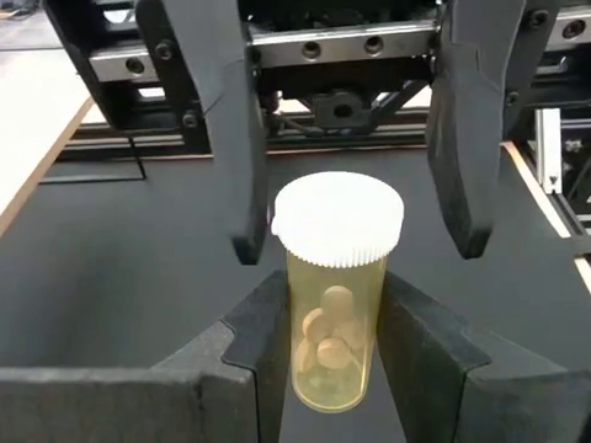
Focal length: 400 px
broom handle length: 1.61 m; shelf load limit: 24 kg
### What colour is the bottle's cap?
The bottle's cap is white.

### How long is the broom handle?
The broom handle is 1.61 m long.

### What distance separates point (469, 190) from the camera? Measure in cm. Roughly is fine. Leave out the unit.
8

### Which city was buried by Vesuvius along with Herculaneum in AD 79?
Pompeii was buried along with Herculaneum when Vesuvius erupted in AD 79.

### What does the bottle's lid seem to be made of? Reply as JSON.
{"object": "bottle lid", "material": "plastic"}

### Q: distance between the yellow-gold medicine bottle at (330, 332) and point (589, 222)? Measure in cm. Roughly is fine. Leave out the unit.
74

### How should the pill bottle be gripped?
Hold it gently but firmly around its sides, keeping it upright and not squeezing hard enough to crack it.

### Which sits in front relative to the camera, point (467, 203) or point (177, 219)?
point (467, 203)

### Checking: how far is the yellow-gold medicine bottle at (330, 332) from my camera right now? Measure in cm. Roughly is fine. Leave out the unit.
9

